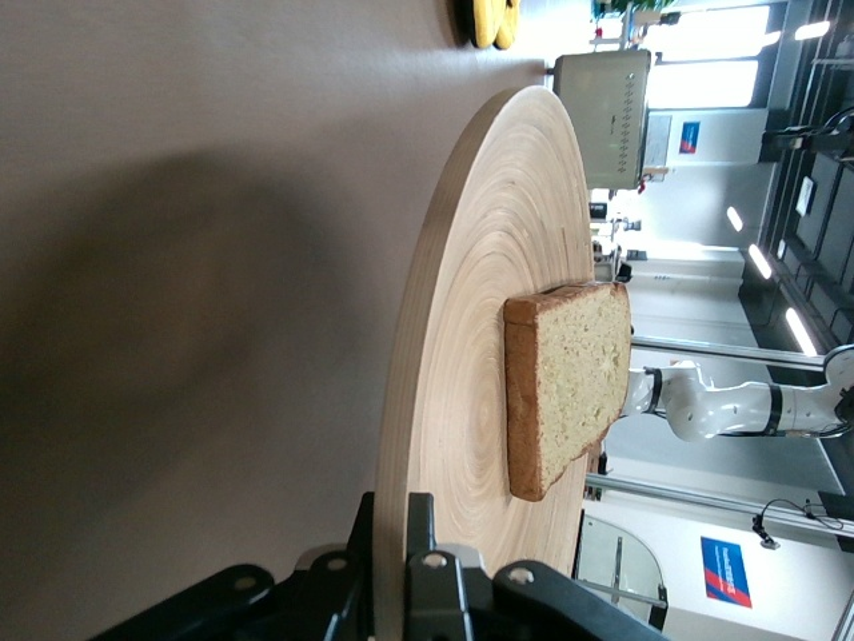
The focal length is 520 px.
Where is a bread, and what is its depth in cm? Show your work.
Pixel: (567, 334)
Edge pixels: (566, 287), (570, 461)
Size in the image = √((570 − 566)² + (461 − 287)²) = 174 px
True size ≈ 10.5 cm
Depth = focal length × true size ÷ size in the image = 520 × 10.5 ÷ 174 = 31.4 cm
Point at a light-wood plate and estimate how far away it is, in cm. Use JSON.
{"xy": [505, 233], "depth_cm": 24.8}
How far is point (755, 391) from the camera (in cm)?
108.0
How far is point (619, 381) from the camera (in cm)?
36.3
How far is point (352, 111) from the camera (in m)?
0.31
